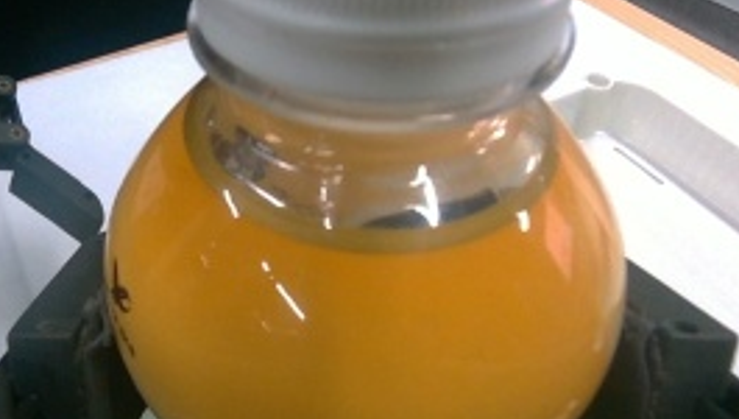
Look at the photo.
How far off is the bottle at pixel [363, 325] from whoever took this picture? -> The bottle at pixel [363, 325] sits about 5.8 centimeters away.
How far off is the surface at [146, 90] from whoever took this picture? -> The surface at [146, 90] sits about 39.8 centimeters away.
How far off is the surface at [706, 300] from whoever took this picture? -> The surface at [706, 300] sits about 30.8 centimeters away.
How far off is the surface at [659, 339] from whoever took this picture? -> The surface at [659, 339] sits about 7.7 centimeters away.
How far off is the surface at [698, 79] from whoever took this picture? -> The surface at [698, 79] sits about 44.3 centimeters away.
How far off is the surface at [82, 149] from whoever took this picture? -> The surface at [82, 149] sits about 35.6 centimeters away.
